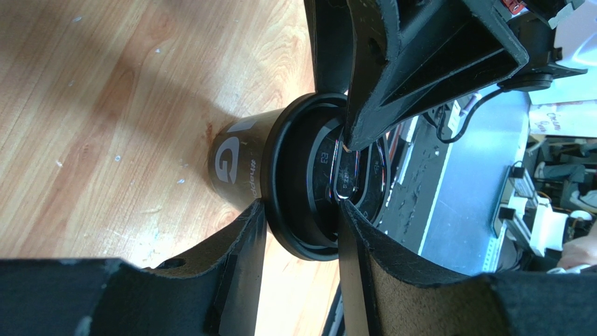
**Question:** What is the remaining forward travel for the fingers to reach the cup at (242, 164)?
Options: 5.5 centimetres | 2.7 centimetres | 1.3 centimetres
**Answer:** 2.7 centimetres

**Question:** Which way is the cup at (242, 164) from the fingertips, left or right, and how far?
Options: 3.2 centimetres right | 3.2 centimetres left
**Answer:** 3.2 centimetres left

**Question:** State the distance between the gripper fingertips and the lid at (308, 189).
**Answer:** 2.0 centimetres

